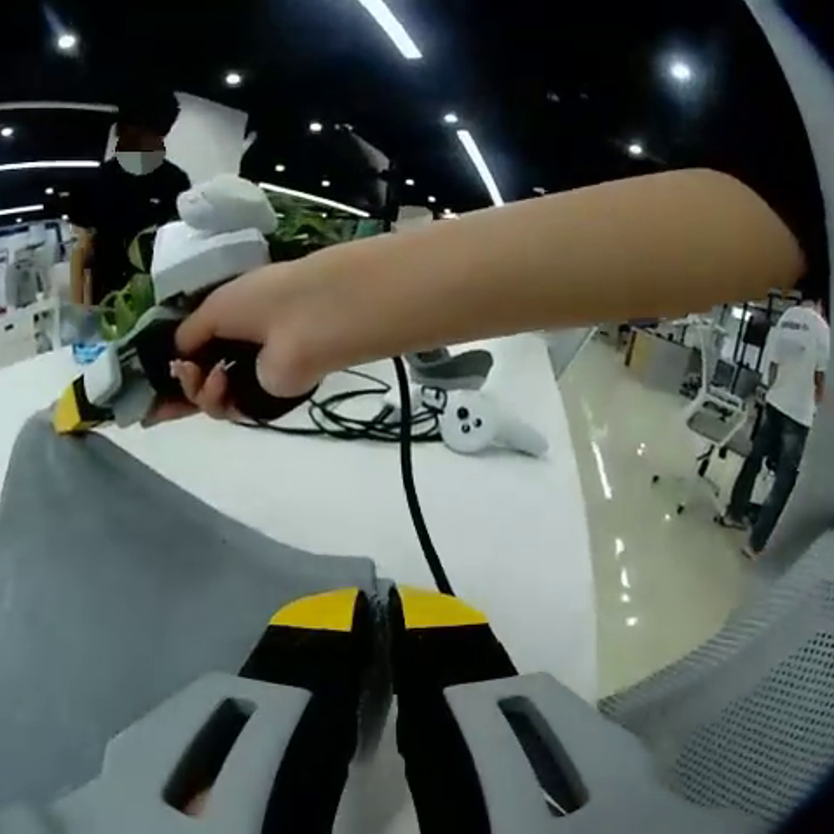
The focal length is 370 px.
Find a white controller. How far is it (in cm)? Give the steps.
Position in the image: (477, 424)
Edges: (440, 421), (527, 425)
Span in pixels = √((527 − 440)² + (425 − 421)²) = 87 px
Actual span ≈ 10.9 cm
Distance from the camera = focal length × actual span / span in pixels = 370 × 10.9 / 87 = 46.4 cm
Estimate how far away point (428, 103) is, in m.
2.72
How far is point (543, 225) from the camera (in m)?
0.11
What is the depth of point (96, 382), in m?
0.15
